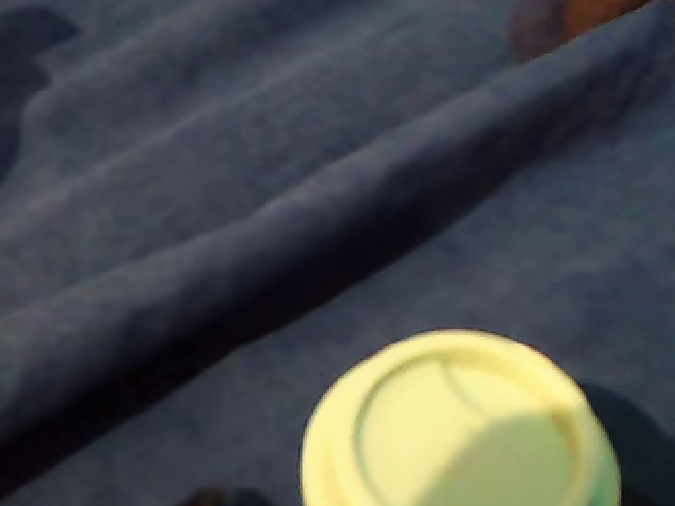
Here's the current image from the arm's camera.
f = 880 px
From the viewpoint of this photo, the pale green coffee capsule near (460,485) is 93 mm away.
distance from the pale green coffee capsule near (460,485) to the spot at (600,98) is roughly 123 mm
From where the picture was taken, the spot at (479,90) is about 181 mm away.
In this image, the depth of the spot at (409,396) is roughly 101 mm.
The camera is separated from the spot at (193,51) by 218 mm.
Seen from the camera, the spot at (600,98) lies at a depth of 192 mm.
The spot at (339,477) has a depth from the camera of 93 mm.
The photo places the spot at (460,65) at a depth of 212 mm.
